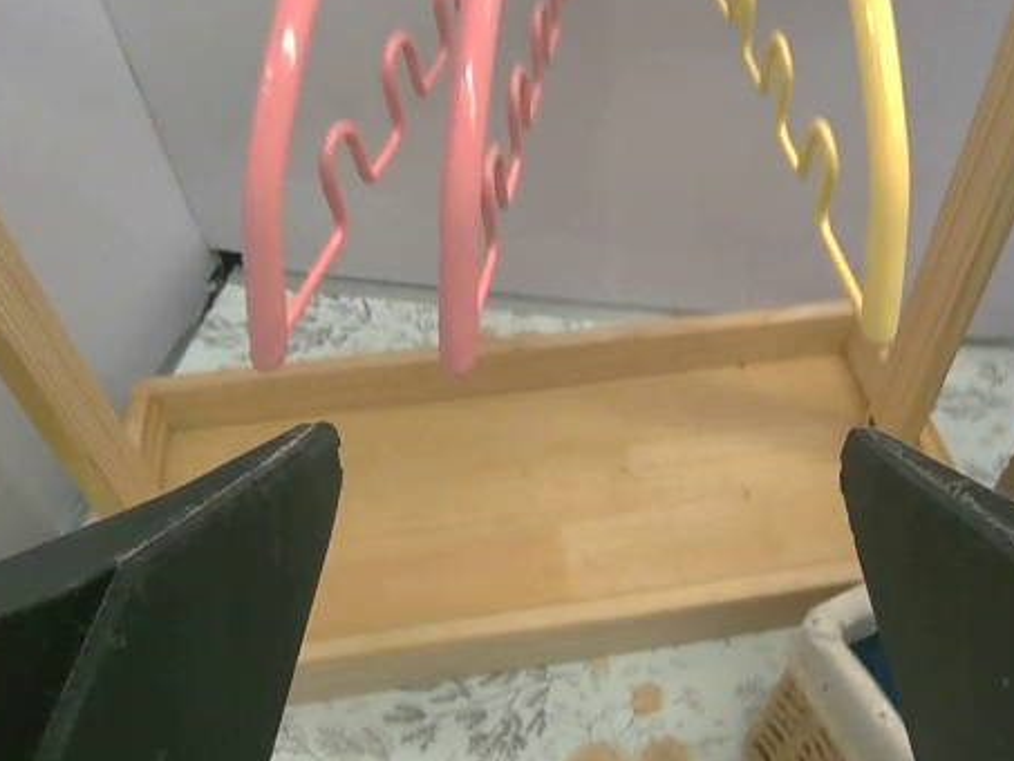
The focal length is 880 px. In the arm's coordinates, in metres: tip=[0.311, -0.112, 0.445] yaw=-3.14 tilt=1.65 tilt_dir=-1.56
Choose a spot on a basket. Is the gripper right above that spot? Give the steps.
Basket: at (831, 753)
Going straight down, the gripper lands: below the image
Error right in the image ≈ 0.131 m
Error up in the image ≈ 0.061 m
Image right, in the arm's axes = (cos(yaw), sin(yaw)) = (cos(-3.14), sin(-3.14)) = (-1.000, -0.002)
Image up, in the arm's axes = (-sin(yaw), cos(yaw)) = (0.002, -1.000)
Move = error right · image right + error up · image up = 0.131 · (-1.000, -0.002) + 0.061 · (0.002, -1.000) = (-0.131, -0.061) m
New position = tip + move = (0.311, -0.112) + (-0.131, -0.061) = (0.180, -0.173) m
Length of the move = √((-0.131)² + (-0.061)²) = 0.145 m
Lined up (within 0.02 m)? 0.145 ≥ 0.02, so no
